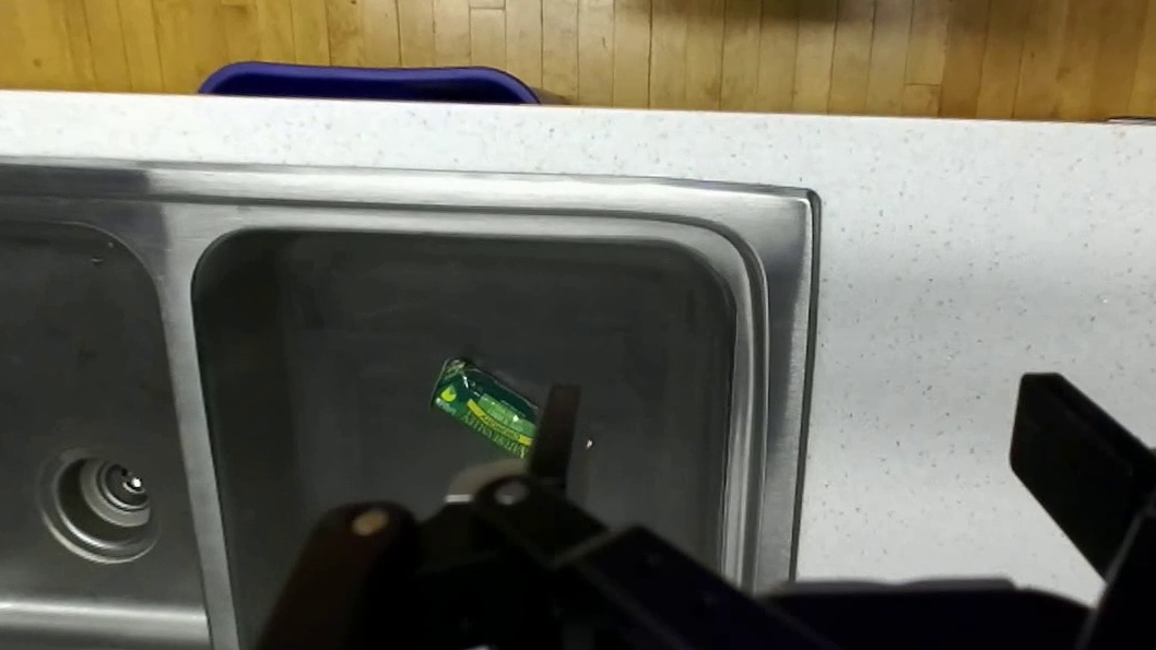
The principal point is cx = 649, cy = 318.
1. pos of the drain relative to cam, x right, y down, z forward, in meters
(-0.518, 0.176, 0.747)
2. Determine the 3D coordinates of the green packet in the camera frame, defined as x right, y down, z forward, and express them in meters.
(-0.145, 0.065, 0.658)
